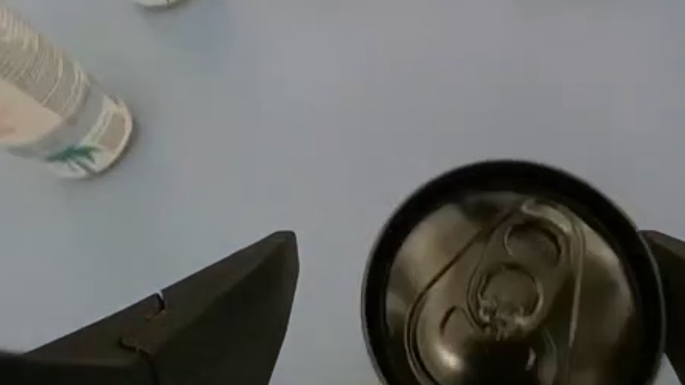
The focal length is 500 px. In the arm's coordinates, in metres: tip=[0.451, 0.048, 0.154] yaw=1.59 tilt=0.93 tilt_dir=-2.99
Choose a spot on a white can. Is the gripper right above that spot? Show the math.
White can: at (6, 86)
Where the gripper would land: (465, 253)
Offset right in the image ≈ -0.215 m
Offset up in the image ≈ 0.115 m
Image right, in the arm's axes = (cos(yaw), sin(yaw)) = (cos(1.59), sin(1.59)) = (-0.019, 1.000)
Image up, in the arm's axes = (-sin(yaw), cos(yaw)) = (-1.000, -0.019)
Move = offset right * image right + offset up * image up = -0.215 * (-0.019, 1.000) + 0.115 * (-1.000, -0.019) = (-0.111, -0.217) m
New position = tip + move = (0.451, 0.048) + (-0.111, -0.217) = (0.340, -0.169) m
Distance to move = sqrt((-0.111)^2 + (-0.217)^2) = 0.244 m
Lined up (within 0.02 m)? 0.244 >= 0.02, so no
